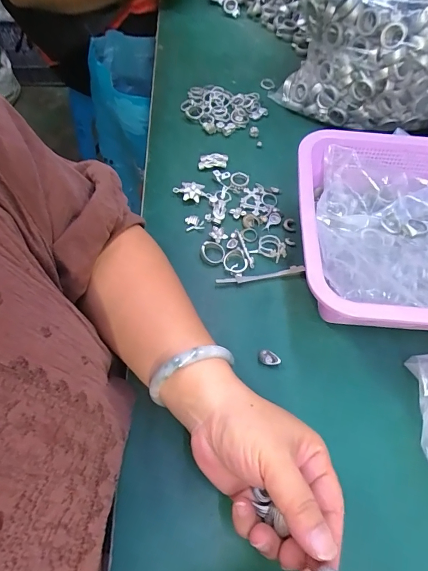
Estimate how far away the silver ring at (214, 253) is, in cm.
39.6
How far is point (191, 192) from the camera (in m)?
0.434
